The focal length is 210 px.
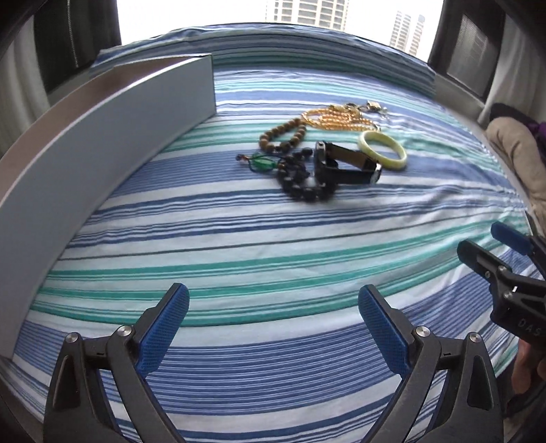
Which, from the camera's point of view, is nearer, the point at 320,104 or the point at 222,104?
the point at 222,104

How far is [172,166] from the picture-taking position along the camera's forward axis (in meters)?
0.217

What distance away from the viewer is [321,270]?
0.518 ft

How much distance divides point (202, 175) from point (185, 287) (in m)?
0.138

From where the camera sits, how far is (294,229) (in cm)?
17.8

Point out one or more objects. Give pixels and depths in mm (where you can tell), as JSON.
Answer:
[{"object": "brown bead bracelet", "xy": [283, 137]}, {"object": "small green pendant", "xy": [261, 162], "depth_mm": 217}, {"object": "black watch", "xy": [347, 167]}, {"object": "pale green bangle", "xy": [383, 150]}]

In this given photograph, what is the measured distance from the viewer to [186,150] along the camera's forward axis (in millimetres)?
234

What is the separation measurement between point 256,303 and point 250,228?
0.063 meters

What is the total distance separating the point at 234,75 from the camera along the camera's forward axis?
0.410 metres

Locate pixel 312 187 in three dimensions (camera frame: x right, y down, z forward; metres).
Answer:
(0.038, -0.033, 0.200)

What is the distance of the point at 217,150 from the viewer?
0.771 feet

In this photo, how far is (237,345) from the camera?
0.402 ft

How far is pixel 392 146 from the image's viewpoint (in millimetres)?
268

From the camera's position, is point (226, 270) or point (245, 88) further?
point (245, 88)

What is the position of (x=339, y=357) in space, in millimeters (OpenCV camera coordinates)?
(45, 92, 120)

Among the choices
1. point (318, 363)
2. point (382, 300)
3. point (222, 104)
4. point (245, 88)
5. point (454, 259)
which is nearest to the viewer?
point (382, 300)

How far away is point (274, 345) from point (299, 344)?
0.055ft

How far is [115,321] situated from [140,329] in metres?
0.094
